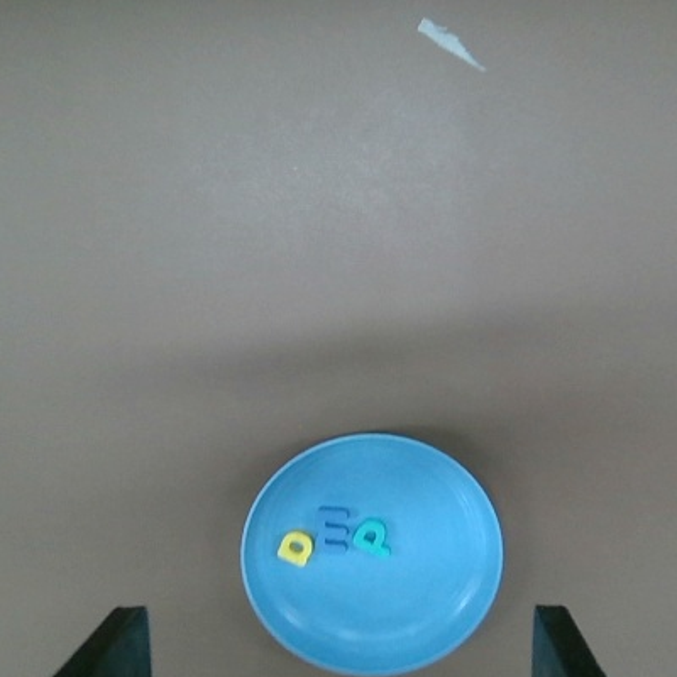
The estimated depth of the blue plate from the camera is 19.8 inches.
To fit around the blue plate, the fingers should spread 7.7 inches.
